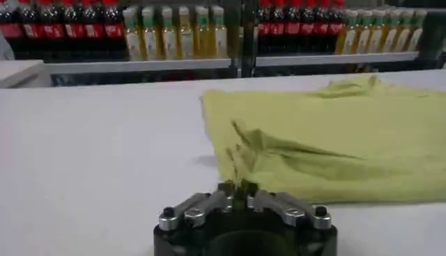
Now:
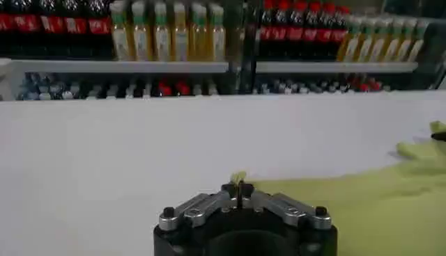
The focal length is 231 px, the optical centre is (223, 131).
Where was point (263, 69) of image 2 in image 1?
[263, 63]
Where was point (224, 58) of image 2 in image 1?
[226, 54]
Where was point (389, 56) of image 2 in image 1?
[389, 45]
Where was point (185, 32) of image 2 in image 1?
[190, 32]
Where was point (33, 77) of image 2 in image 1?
[58, 80]
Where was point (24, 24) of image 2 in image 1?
[51, 32]
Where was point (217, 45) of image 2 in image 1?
[219, 43]
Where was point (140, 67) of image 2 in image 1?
[150, 66]
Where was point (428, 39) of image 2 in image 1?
[427, 27]
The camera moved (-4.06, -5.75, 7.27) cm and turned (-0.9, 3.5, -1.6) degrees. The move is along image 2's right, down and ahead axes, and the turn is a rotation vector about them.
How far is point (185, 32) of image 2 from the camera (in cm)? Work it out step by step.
Same point in image 1: (190, 32)
Lens distortion: small
Corrected for the turn = (190, 32) rotated by (0.9, -3.5, 1.6) degrees = (178, 26)
Shift in x = 178 - 185 = -7 px, too small to triangulate
Estimated depth: about 87.8 cm
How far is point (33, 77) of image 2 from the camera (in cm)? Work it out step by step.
Same point in image 1: (58, 80)
Lens distortion: small
Corrected for the turn = (58, 80) rotated by (0.9, -3.5, 1.6) degrees = (37, 69)
Shift in y = 69 - 77 = -8 px, too small to triangulate
Estimated depth: about 100.8 cm
